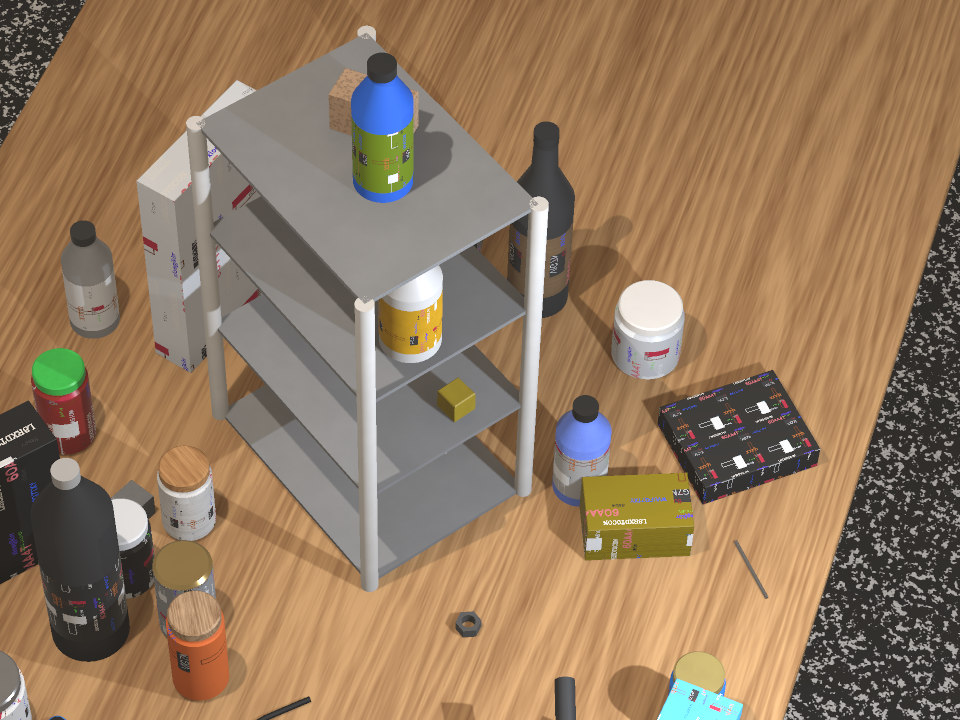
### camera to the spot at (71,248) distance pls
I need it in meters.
Around 3.41 m.

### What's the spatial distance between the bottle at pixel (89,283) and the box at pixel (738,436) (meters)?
Around 0.79 m.

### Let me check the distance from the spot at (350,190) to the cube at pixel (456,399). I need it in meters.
Around 0.33 m.

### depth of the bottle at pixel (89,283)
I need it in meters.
Around 3.43 m.

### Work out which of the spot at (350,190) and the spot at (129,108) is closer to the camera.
The spot at (350,190).

